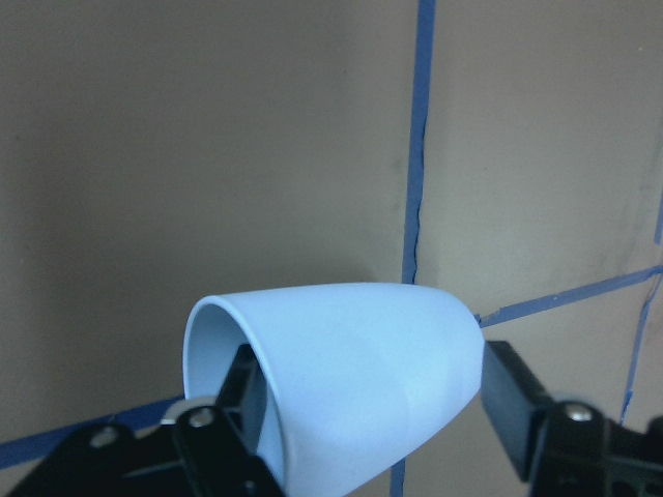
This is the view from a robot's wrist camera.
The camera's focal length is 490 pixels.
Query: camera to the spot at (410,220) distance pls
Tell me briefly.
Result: I'd say 24.2 centimetres.
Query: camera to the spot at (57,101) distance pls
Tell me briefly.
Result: I'd say 15.5 centimetres.
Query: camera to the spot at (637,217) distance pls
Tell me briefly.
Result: I'd say 35.4 centimetres.
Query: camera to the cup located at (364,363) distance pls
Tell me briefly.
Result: I'd say 15.8 centimetres.
